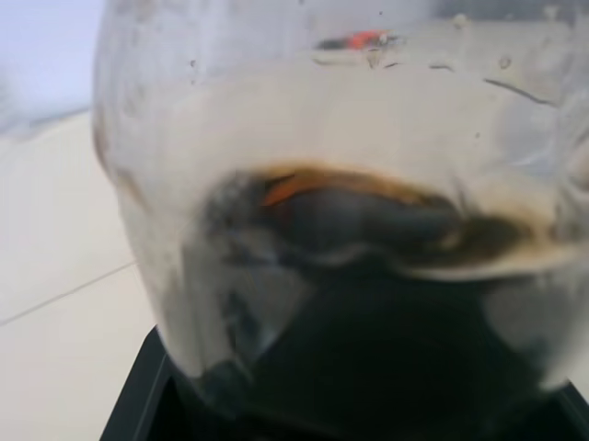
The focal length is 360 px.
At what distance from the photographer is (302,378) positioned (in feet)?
0.217

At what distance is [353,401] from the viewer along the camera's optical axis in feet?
0.198

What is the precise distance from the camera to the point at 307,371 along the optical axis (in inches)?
2.64

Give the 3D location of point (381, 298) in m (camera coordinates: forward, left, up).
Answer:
(0.104, -0.026, -0.022)

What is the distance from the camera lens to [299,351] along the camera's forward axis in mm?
73

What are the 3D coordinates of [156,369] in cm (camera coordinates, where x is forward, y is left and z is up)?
(6.7, 2.5, -2.7)

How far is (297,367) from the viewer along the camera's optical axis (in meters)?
0.068

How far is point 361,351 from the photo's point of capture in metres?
0.069

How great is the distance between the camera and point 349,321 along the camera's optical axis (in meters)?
0.084

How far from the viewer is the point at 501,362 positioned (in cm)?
7.0

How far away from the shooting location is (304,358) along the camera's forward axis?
0.230 feet

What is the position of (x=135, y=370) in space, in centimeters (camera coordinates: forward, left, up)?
(7.2, 3.1, -3.0)
